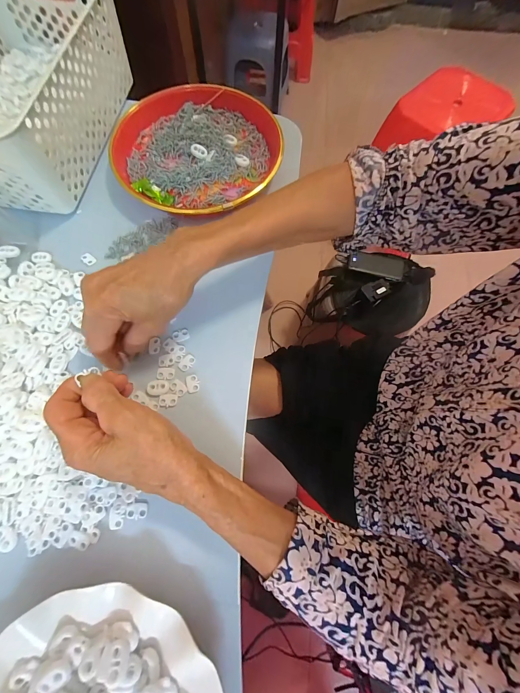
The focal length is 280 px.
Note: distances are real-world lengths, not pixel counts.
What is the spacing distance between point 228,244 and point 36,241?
0.274 meters

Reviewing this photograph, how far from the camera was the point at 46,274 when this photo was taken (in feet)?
1.047

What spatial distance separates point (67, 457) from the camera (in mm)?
191

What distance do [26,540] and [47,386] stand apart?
0.132m

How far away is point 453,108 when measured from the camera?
0.855 meters

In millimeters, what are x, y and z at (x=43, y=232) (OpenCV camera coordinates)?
(-273, -144, 348)

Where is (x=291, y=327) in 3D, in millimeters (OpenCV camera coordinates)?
(118, -78, 1080)

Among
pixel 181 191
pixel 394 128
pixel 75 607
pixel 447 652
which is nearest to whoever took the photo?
pixel 447 652

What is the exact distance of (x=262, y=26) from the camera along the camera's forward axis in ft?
4.791

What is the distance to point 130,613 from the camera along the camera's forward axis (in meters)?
0.206

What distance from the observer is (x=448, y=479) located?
0.244 meters

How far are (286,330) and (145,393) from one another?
82.5 cm

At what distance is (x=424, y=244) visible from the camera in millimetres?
293

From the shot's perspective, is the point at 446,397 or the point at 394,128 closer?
the point at 446,397

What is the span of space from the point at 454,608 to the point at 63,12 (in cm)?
79.6

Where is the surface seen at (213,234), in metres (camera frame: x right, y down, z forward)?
(-0.038, -0.093, 0.229)

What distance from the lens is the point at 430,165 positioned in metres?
0.234

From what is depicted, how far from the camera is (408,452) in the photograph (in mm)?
318

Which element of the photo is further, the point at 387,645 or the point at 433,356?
the point at 433,356

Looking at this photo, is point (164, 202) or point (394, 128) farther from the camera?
point (394, 128)

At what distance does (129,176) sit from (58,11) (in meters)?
0.272

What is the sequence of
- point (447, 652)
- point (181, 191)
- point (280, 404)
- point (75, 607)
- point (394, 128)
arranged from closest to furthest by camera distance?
point (447, 652), point (75, 607), point (181, 191), point (280, 404), point (394, 128)

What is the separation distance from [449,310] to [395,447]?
0.171 m
